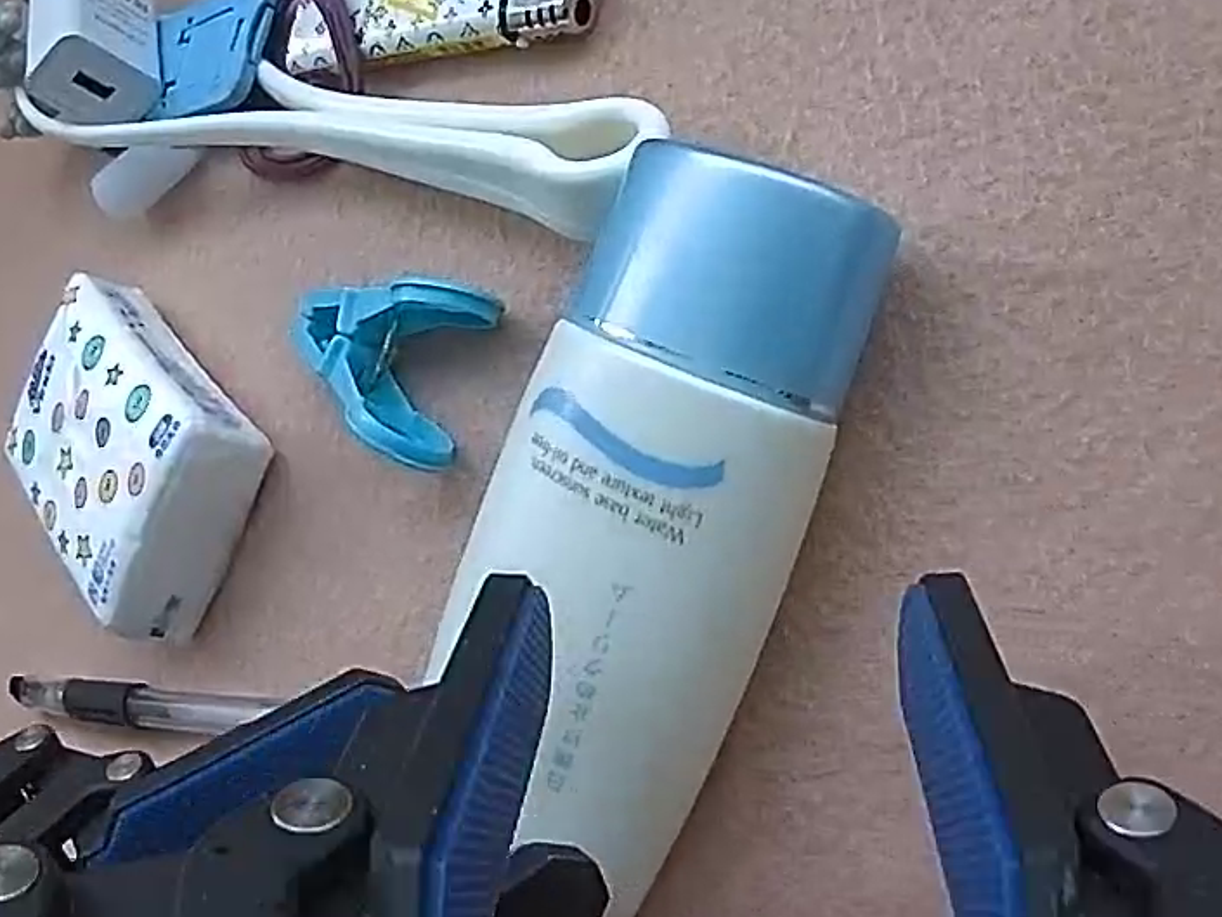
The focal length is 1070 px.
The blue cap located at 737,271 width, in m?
Best guess: 0.039 meters.

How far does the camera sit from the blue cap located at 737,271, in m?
I'd say 0.136 meters.

